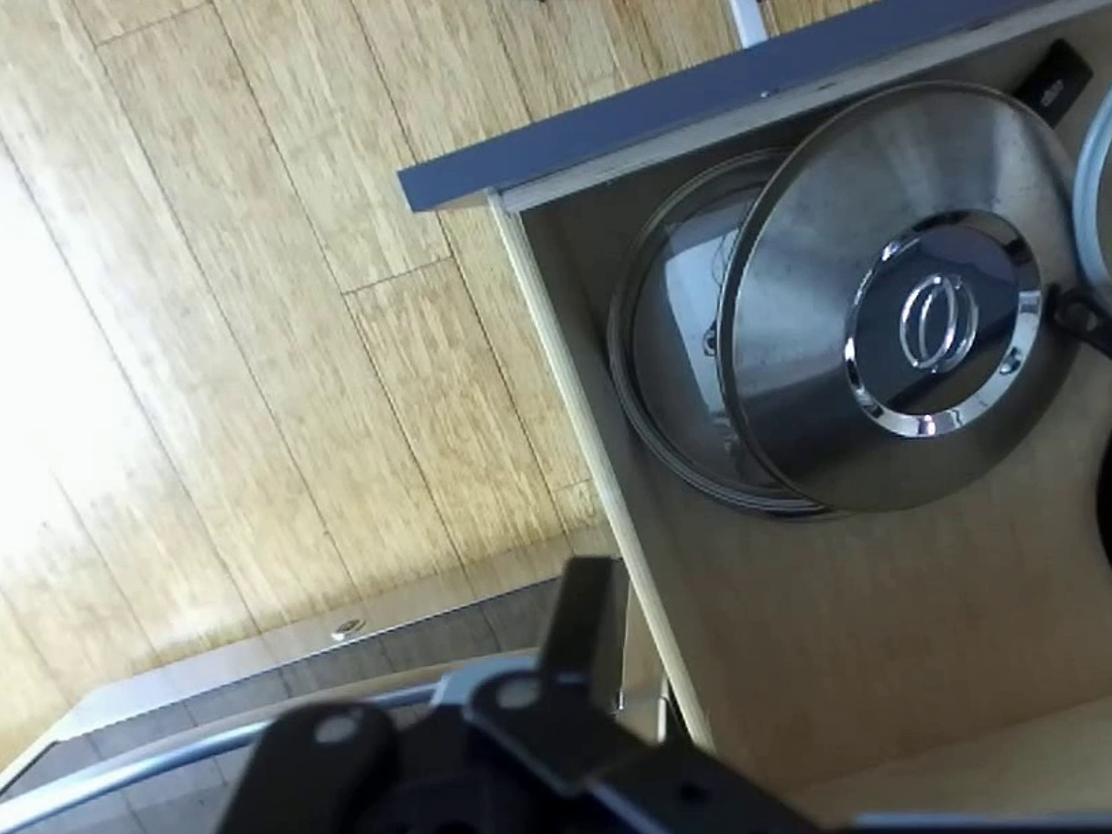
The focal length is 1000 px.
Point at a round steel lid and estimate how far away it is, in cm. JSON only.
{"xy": [896, 355], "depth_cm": 62.9}
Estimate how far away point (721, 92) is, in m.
0.432
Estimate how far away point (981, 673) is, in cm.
74.6
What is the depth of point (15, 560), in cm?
128.1
